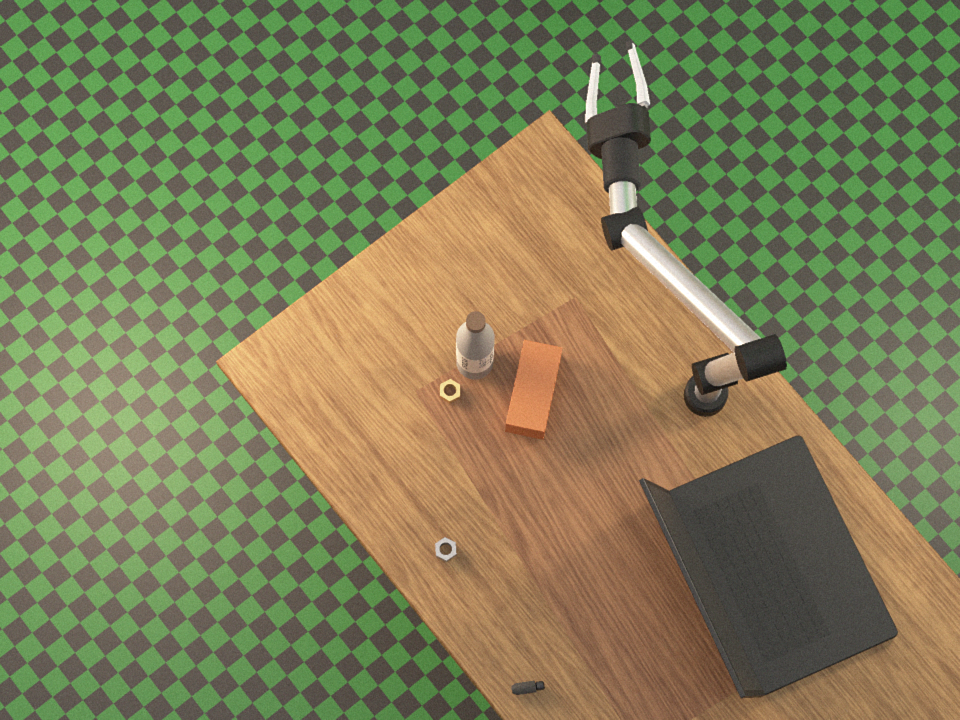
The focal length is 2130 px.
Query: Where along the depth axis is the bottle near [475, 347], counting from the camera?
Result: Estimated at 329 centimetres.
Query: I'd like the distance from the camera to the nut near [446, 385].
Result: Roughly 342 centimetres from the viewpoint.
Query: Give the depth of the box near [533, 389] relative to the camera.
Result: The depth is 338 centimetres.
